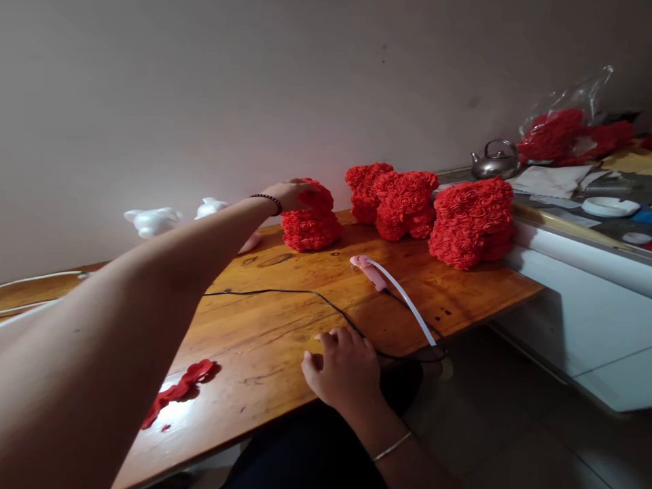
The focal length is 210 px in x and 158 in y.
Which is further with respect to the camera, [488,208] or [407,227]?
[407,227]

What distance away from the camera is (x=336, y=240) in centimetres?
65.2

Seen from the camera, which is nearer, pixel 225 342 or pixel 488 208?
pixel 488 208

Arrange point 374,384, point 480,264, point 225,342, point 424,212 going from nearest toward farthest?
point 374,384 → point 225,342 → point 480,264 → point 424,212

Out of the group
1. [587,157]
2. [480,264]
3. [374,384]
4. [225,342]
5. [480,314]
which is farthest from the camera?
[587,157]

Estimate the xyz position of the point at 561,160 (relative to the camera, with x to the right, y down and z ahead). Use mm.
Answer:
(863, -416, 655)

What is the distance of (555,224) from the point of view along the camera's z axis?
0.358 metres

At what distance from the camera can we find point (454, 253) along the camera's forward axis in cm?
42.5

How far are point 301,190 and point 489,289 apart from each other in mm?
472

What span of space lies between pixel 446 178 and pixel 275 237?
68.1 cm

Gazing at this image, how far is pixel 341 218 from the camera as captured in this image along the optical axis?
80.3 cm

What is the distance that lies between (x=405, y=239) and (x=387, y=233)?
0.064 m

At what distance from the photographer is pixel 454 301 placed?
1.259 ft

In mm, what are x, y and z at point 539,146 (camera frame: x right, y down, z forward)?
(756, -469, 648)

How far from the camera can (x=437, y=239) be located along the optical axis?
45.3cm

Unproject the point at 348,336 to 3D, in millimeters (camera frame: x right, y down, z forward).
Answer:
(37, 194, 338)

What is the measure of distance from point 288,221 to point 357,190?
25.0 centimetres

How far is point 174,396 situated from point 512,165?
103.7cm

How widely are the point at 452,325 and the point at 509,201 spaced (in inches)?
12.74

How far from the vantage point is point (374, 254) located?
0.566m

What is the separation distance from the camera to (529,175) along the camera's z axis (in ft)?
1.826

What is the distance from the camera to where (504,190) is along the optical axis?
1.184ft

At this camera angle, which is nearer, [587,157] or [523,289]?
[523,289]
